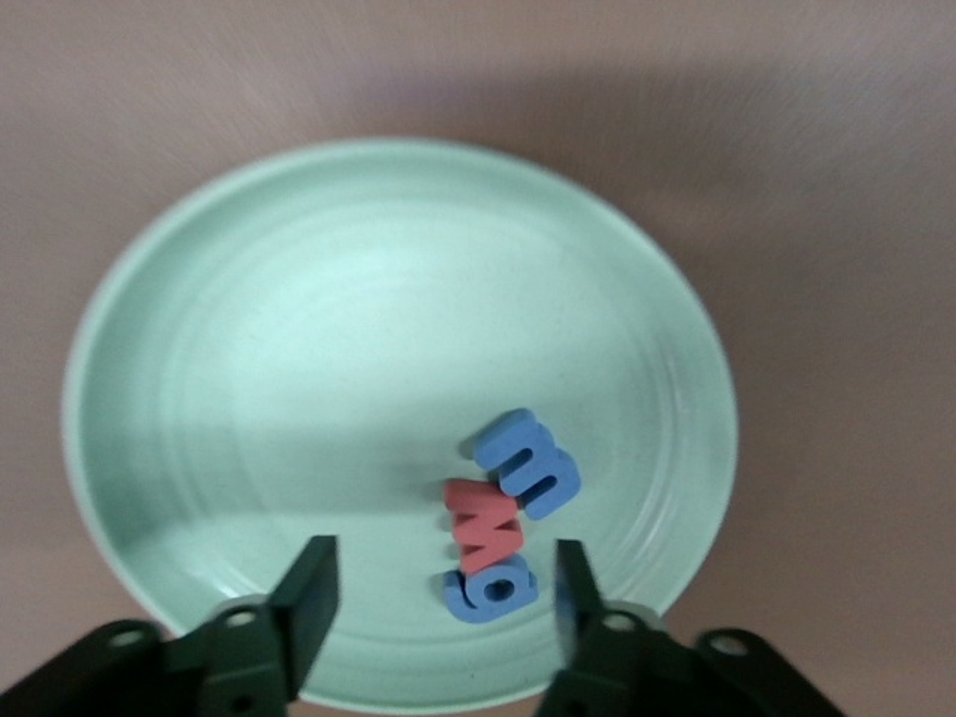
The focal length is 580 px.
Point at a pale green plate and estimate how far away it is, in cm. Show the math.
Location: (293, 351)
Endpoints: (111, 273), (695, 571)
Apparent span = sqrt((695 - 111)**2 + (571 - 273)**2) = 656 px
Actual span ~ 19.7 cm
Distance = focal length * actual span / apparent span = 580 * 19.7 / 656 = 17.4 cm
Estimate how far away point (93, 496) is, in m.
0.174
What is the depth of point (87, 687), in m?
0.094
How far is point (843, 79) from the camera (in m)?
0.160
